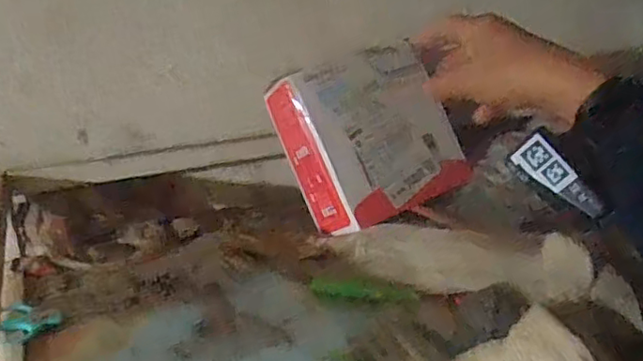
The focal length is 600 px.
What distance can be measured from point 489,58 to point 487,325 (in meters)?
0.195

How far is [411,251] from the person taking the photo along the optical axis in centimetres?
52.5

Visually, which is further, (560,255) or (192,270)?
(192,270)

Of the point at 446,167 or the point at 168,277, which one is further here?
the point at 446,167

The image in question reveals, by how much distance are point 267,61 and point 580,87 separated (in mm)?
355

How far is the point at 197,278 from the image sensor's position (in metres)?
0.539

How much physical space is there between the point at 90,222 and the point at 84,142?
8.0 centimetres

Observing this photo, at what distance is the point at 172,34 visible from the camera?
608 mm

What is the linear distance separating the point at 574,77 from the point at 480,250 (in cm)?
16.6

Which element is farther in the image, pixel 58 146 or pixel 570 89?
pixel 58 146

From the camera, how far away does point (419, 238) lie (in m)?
0.535

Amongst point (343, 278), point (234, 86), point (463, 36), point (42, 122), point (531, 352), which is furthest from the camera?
point (234, 86)

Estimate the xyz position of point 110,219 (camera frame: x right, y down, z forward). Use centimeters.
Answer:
(-20.5, 3.9, 59.8)

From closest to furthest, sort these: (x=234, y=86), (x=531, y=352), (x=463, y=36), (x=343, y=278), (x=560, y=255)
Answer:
(x=531, y=352), (x=560, y=255), (x=463, y=36), (x=343, y=278), (x=234, y=86)

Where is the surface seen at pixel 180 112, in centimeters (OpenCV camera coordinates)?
(-14.4, -7.0, 63.1)

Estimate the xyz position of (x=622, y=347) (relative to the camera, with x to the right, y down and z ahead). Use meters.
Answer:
(0.208, 0.115, 0.404)

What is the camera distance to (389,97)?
60.1cm

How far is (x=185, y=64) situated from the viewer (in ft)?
2.036

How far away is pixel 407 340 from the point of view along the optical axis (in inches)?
17.24

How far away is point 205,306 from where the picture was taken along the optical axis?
0.505 m

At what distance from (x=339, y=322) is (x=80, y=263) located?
9.78 inches

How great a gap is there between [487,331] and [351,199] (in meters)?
0.186

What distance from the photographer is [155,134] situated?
62.5cm
